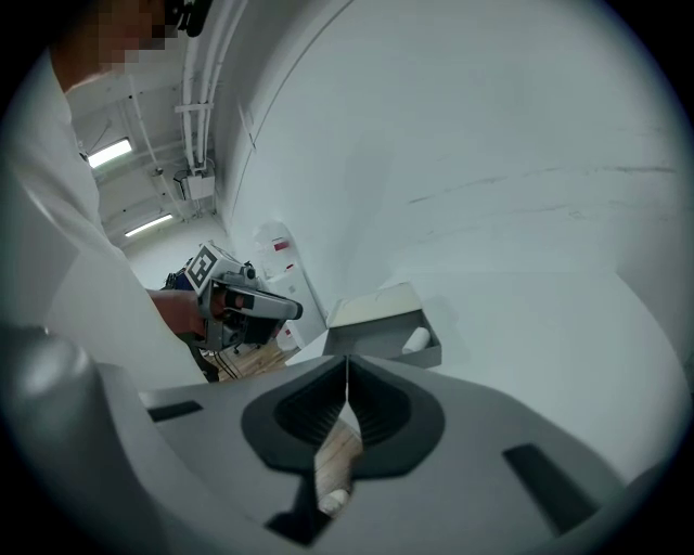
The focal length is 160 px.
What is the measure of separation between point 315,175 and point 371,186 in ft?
1.242

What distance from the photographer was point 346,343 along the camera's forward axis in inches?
15.56

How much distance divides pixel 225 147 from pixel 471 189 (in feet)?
9.262

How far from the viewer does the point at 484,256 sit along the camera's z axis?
449 mm

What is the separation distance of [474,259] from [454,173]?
11.28 inches

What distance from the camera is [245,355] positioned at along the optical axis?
174.2 cm

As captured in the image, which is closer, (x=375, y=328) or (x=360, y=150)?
(x=375, y=328)

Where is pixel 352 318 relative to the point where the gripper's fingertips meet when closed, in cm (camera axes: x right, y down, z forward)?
(2.0, 5.0, 29.1)

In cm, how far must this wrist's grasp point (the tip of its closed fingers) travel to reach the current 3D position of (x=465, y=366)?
26.6

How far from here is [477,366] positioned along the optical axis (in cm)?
21.7

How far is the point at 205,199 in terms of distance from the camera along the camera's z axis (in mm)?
2845

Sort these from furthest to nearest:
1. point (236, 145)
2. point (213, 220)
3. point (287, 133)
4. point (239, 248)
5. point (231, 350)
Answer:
point (213, 220) > point (239, 248) > point (231, 350) > point (236, 145) > point (287, 133)

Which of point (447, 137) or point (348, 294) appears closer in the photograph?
point (447, 137)

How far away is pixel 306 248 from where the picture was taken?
1.175 meters

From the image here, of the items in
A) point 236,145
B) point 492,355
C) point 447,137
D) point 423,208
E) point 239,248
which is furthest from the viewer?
point 239,248

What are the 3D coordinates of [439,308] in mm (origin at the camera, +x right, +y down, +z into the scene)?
(247, 86, 404)

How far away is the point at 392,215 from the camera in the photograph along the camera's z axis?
62.5cm

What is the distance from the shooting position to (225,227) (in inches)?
136.19

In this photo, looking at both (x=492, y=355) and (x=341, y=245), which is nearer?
(x=492, y=355)

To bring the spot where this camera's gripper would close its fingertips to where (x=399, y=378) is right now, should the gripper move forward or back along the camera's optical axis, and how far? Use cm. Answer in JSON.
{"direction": "back", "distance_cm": 4.0}

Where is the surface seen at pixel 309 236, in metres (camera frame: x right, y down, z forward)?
(-0.260, -0.270, 1.085)

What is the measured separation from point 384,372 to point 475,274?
22.71 inches

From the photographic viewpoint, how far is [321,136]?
66.1 cm

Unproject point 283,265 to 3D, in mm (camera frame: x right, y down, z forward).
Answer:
(-518, -92, 1274)

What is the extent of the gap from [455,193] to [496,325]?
1.320ft

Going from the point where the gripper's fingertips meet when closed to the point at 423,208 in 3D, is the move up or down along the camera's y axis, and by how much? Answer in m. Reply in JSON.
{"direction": "up", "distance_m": 0.293}

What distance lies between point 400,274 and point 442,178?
42.2 cm
